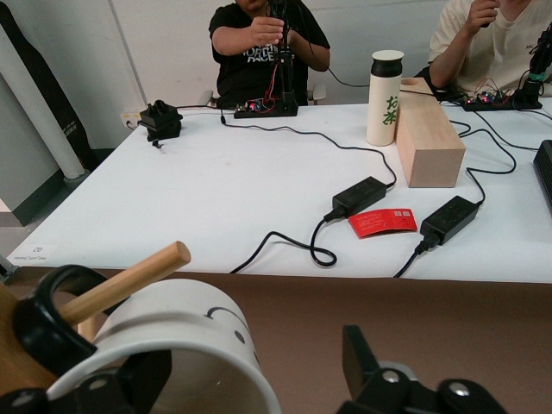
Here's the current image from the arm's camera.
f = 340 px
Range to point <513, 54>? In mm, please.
It's roughly 1035 mm from the lens.
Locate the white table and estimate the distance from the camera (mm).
<216, 190>, 744 mm
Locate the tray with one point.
I can't tell, because I don't see any tray.
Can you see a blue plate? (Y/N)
N.
